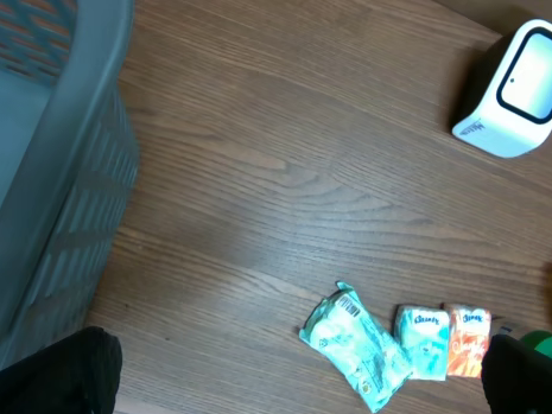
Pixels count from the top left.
Prompt: How wide is the teal packet at pixel (342, 331), so I know how far to open the claw (cm)? Leave out the unit.
Response: 6.5

Prompt: the depth at the green lid at pixel (551, 344) (cm)? Leave out the unit.
Response: 38.4

Prompt: I'm curious how long the teal packet at pixel (342, 331) is. Report lengths in cm. Leave out the unit.
Response: 11.7

Prompt: Please report the distance between the lens and the teal packet at pixel (342, 331). Report lengths in cm. Leave out the unit.
Response: 40.7

